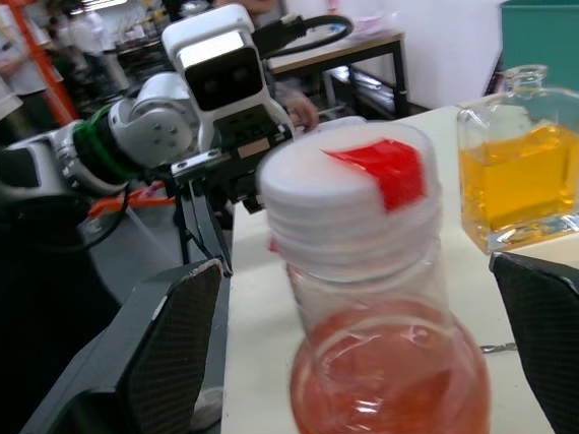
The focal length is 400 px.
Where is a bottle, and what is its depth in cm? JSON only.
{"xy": [527, 136], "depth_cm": 29.7}
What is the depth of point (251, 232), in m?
0.46
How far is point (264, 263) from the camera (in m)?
0.40
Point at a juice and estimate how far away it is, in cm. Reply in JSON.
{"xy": [520, 182], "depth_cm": 31.2}
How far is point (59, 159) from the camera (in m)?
0.33
